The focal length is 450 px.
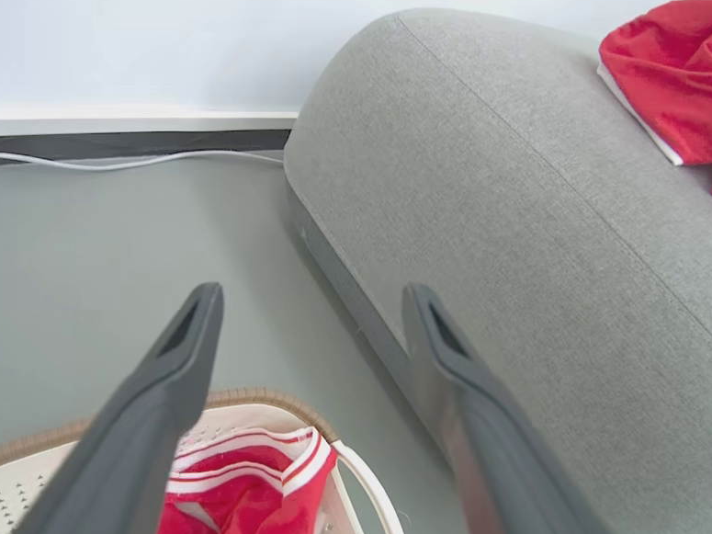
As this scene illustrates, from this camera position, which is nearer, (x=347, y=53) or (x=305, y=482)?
(x=305, y=482)

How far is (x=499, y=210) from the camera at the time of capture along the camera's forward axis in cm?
37.9

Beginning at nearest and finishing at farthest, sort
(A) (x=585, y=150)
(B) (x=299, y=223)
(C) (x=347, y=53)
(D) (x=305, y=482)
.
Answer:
(D) (x=305, y=482)
(A) (x=585, y=150)
(C) (x=347, y=53)
(B) (x=299, y=223)

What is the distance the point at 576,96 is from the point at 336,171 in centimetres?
22.7

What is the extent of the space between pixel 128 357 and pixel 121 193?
0.737 feet

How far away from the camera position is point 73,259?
45.9cm

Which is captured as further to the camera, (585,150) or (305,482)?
(585,150)

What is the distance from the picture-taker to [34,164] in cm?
49.7

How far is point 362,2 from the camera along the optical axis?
23.05 inches

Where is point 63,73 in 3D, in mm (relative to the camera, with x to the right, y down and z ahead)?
(-317, -213, 457)

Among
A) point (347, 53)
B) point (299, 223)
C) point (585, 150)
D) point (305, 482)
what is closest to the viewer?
point (305, 482)

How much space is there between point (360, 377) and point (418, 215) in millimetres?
229

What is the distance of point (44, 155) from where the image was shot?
0.507m

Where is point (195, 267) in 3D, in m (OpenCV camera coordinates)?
(-0.195, 0.000, 0.536)

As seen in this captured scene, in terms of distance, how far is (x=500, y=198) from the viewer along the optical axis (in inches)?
14.94

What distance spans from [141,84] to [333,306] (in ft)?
1.202

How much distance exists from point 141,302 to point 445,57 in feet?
1.279

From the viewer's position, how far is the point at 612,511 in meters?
0.357

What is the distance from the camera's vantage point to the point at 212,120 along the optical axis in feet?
1.992

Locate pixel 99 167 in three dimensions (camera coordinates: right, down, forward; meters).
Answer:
(-0.319, -0.125, 0.533)

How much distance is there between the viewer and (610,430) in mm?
346

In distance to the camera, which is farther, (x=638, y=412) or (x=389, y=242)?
(x=389, y=242)

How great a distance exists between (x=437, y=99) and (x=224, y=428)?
32.7 centimetres
